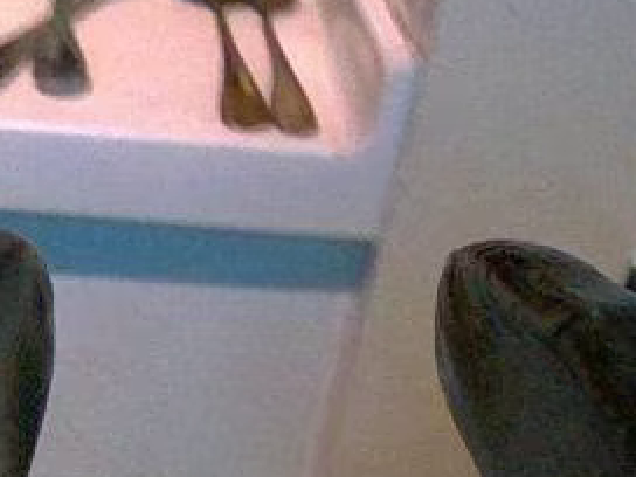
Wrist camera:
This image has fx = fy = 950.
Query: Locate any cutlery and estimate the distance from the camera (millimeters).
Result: (x=61, y=54), 366mm
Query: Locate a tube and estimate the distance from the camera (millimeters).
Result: I'd need a view that shows the tube, and this one doesn't.
